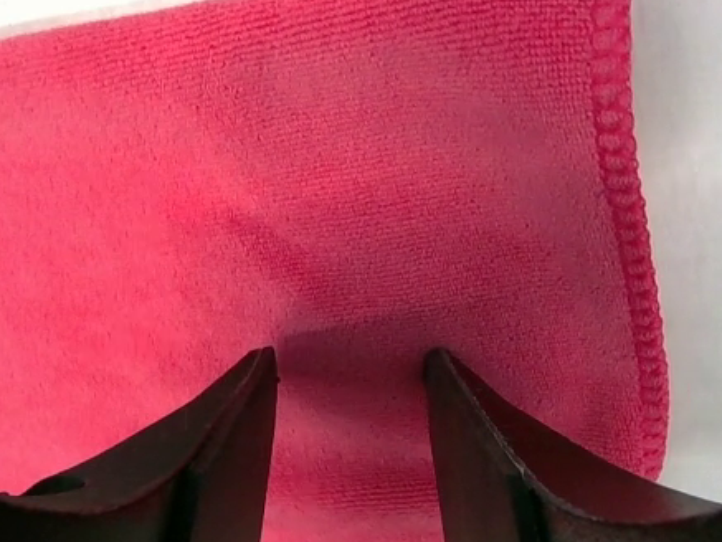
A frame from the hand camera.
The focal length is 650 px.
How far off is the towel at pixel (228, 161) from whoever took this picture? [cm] 13.7 centimeters
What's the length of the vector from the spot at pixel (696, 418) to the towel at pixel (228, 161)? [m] 0.117 meters
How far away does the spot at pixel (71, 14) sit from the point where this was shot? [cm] 14.0 centimeters
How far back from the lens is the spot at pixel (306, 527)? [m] 0.171 meters
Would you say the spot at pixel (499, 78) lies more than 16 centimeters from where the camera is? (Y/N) N
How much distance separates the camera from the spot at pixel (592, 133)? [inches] 4.7 inches
